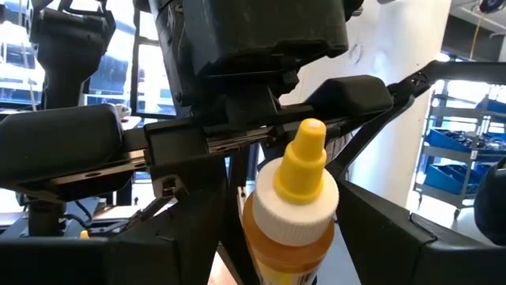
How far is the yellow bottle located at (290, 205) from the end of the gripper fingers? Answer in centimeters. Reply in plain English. Distance from the claw tips to the yellow bottle located at (290, 205) is estimated at 3.0 cm.
